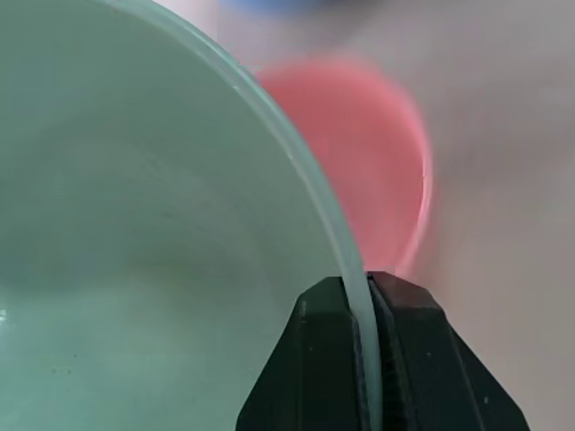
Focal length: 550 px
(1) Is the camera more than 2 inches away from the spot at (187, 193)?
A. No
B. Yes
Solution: B.
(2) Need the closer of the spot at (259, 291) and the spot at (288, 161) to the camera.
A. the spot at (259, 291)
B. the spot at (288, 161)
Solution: B.
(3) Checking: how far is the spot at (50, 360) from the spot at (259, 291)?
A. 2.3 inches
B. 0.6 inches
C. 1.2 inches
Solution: A.
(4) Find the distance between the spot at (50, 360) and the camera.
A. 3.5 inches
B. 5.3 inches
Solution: B.
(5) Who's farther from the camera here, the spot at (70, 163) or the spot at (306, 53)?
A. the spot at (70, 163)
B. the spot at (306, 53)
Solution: B.
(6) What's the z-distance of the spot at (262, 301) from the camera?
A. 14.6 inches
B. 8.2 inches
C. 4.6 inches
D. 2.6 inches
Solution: C.
